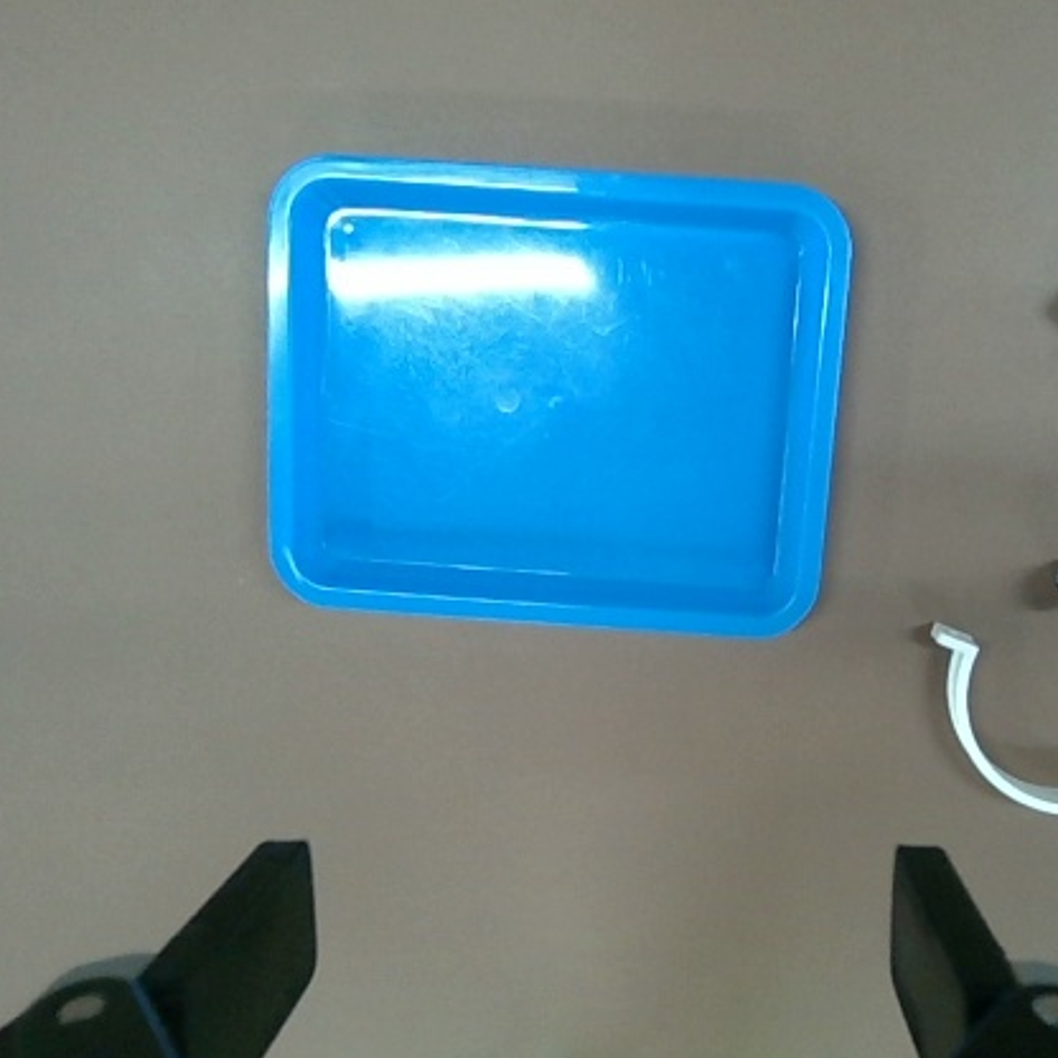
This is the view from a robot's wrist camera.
How wide does the blue tray measure?
A. 0.172 m
B. 0.045 m
C. 0.333 m
D. 0.088 m
C. 0.333 m
Tell me how far into the scene the blue tray sits, measured from the camera.
A. 0.281 m
B. 0.410 m
C. 0.599 m
C. 0.599 m
